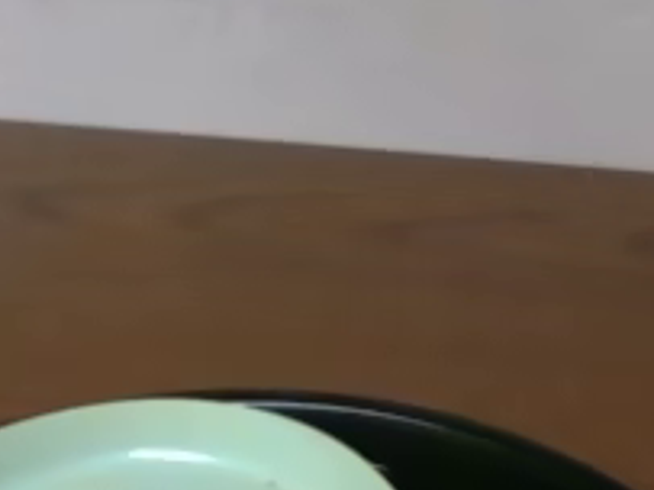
From where this photo was taken, how far away is the surface at (x=304, y=417)? Report lengths in cm.
=> 37.8
What's the distance from my viewpoint to the surface at (x=488, y=53)? Report lengths in cm.
=> 59.5
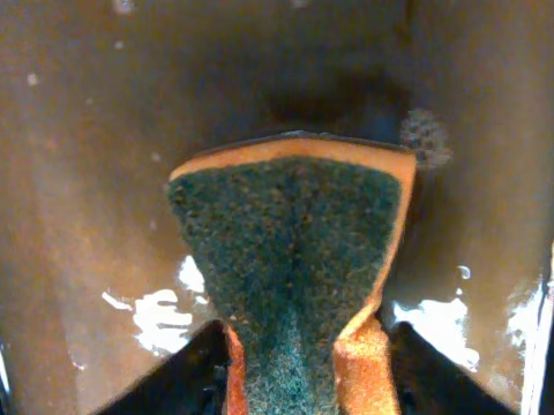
From where this photo was taken, how far away is the surface at (x=419, y=134)? Report lengths in cm.
=> 9.7
What's the distance from my viewpoint to the surface at (x=279, y=100)? Report lengths in cm.
=> 9.9
